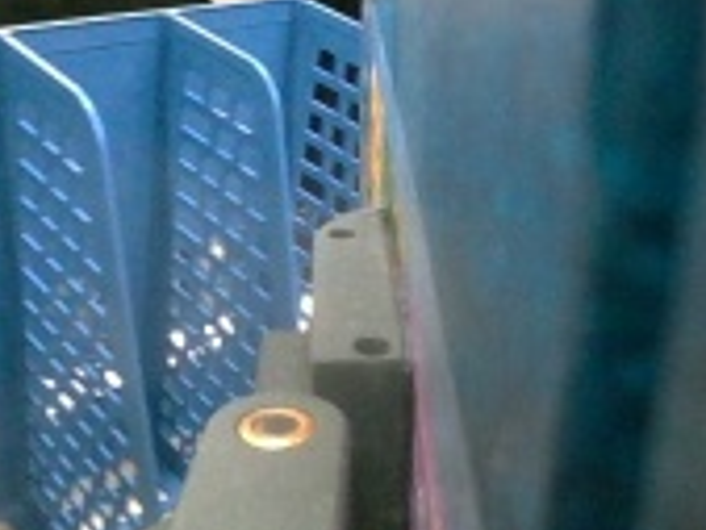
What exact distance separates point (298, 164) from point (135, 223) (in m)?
0.098

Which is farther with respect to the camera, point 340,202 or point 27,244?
point 340,202

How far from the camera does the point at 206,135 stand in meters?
0.425

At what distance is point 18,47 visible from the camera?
0.363 meters

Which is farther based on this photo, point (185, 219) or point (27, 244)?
point (185, 219)

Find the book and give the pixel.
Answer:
(620, 248)

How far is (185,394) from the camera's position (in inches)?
20.04

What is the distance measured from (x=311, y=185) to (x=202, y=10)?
0.376 ft

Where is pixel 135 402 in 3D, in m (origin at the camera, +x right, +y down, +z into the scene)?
(-0.087, 0.055, 0.364)

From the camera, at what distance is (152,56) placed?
0.428 metres

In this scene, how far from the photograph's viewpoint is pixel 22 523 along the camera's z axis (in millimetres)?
493

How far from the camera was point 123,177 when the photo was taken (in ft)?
1.472

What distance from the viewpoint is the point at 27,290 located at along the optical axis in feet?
1.382

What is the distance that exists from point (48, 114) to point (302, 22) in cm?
16.7

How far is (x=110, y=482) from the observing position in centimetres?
40.4

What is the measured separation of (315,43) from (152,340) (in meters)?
0.187

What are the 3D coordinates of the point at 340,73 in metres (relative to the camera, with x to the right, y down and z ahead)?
(-0.006, -0.099, 0.465)
